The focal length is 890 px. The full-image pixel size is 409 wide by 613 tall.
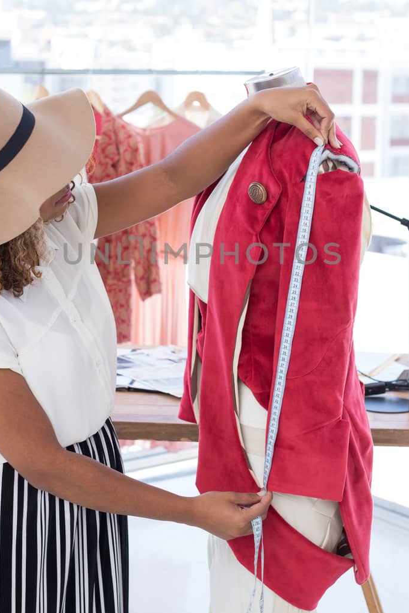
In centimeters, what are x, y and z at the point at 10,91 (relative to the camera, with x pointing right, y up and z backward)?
(-76, 84, -345)

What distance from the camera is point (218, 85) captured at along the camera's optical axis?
12.8ft

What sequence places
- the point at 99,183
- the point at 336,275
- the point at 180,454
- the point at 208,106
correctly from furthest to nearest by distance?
1. the point at 180,454
2. the point at 208,106
3. the point at 99,183
4. the point at 336,275

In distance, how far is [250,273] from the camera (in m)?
1.51

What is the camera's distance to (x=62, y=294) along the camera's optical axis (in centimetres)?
158

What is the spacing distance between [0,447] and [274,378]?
0.46 meters

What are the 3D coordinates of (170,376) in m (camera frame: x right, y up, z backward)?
(-0.09, -0.17, -2.25)

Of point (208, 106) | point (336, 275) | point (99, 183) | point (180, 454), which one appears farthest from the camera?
point (180, 454)

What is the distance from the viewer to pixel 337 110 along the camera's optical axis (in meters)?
3.77

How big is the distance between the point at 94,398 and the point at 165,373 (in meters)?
0.67

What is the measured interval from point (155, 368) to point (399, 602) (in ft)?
4.90

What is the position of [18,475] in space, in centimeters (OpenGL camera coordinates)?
(-32, -29, -156)

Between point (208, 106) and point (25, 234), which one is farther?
point (208, 106)

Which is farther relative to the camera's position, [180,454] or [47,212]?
[180,454]

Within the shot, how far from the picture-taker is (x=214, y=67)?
4084 mm

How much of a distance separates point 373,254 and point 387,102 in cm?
63

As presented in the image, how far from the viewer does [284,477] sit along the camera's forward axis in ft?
5.08

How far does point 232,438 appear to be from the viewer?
5.28 ft

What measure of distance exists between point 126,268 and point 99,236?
157 centimetres

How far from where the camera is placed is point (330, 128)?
148 cm

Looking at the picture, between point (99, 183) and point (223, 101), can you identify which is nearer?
point (99, 183)

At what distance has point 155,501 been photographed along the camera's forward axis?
1515 mm

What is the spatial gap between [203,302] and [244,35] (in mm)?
2650
